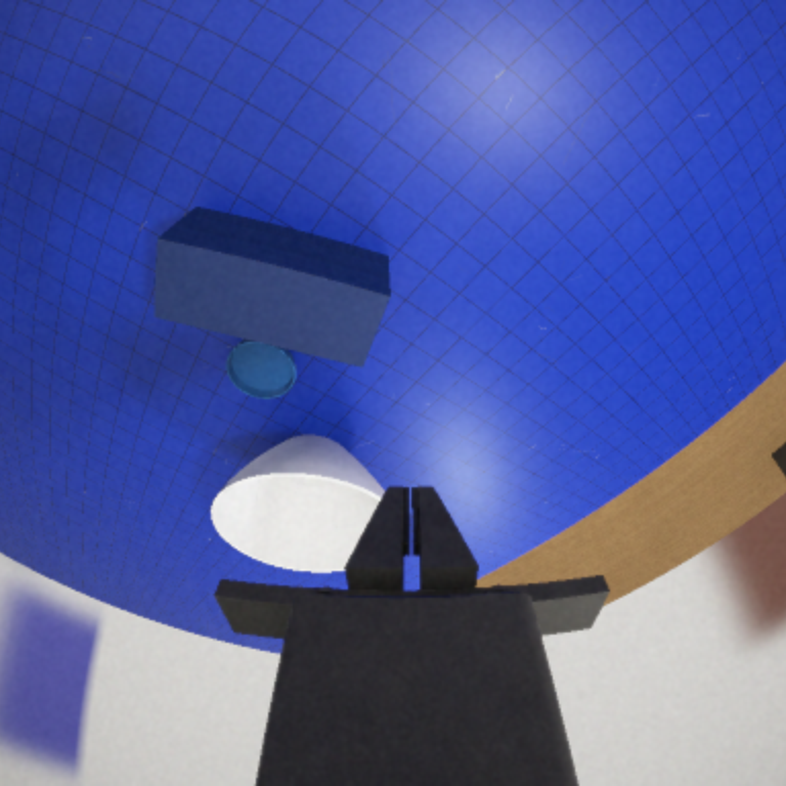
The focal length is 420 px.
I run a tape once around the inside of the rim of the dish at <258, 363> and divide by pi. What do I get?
roughly 5.4 cm

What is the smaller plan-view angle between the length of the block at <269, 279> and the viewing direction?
roughly 68°

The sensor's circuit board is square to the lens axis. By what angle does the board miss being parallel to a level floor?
roughly 41°

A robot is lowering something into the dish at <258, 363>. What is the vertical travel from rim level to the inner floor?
roughly 0.7 cm

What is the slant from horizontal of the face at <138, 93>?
roughly 0°

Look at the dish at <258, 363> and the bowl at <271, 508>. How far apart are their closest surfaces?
roughly 4.1 cm

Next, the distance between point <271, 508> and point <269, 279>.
roughly 26.3 cm

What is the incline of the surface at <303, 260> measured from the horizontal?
roughly 90°

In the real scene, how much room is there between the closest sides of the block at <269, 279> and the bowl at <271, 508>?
roughly 8.8 cm

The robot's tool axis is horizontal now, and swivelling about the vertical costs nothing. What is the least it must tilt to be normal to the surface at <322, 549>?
roughly 26°

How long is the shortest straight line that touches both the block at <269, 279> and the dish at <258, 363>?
roughly 3.6 cm

